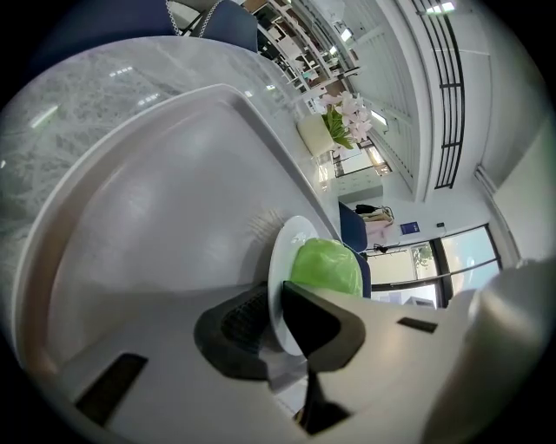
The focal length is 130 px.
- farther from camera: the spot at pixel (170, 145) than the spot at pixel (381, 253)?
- No
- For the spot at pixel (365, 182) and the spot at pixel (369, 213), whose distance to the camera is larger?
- The spot at pixel (365, 182)
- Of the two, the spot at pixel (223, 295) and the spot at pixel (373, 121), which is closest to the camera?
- The spot at pixel (223, 295)
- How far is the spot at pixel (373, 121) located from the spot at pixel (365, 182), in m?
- 2.59 metres
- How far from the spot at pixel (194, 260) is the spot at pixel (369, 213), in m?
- 3.49 metres
